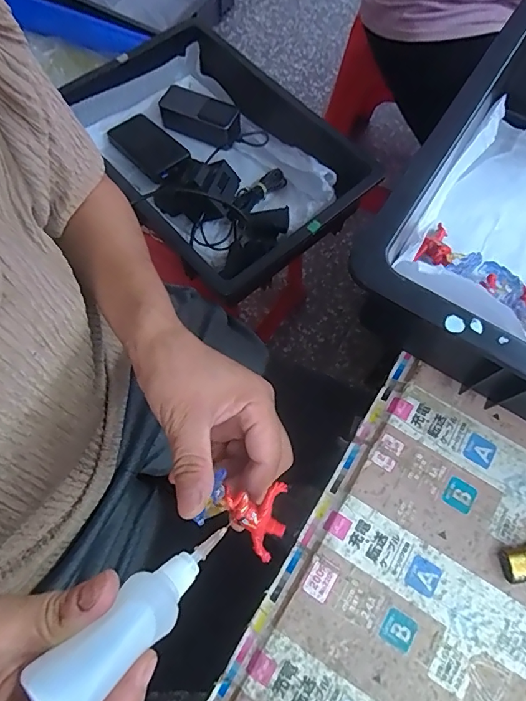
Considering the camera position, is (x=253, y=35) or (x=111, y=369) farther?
(x=253, y=35)

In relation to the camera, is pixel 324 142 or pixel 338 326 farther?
pixel 338 326

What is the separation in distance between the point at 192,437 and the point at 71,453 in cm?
13.5

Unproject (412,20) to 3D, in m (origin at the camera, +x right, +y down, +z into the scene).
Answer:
(0.246, -0.544, 0.737)

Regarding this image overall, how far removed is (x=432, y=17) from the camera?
2.371ft

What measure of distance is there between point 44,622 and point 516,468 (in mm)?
304

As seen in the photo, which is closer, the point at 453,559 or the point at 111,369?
the point at 453,559

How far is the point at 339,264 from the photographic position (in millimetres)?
1219

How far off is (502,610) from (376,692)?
0.095 m

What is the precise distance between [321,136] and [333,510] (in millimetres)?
584

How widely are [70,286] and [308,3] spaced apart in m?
1.801

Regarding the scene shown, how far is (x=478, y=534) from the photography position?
303mm

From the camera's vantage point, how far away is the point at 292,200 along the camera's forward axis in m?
0.727

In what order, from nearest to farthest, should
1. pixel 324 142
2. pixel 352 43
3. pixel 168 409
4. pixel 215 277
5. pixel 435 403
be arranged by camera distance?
pixel 168 409 < pixel 435 403 < pixel 215 277 < pixel 324 142 < pixel 352 43

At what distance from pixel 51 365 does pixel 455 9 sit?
0.817 meters

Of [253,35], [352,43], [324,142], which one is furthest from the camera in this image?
[253,35]

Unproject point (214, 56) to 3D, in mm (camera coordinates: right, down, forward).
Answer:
(-82, -501, 761)

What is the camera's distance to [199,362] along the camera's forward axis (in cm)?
27.6

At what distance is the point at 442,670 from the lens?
27.5cm

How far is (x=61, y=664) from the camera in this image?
0.172 meters

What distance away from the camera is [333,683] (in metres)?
0.272

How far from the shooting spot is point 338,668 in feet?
0.900

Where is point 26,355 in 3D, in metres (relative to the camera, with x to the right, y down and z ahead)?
(-0.143, 0.003, 0.271)
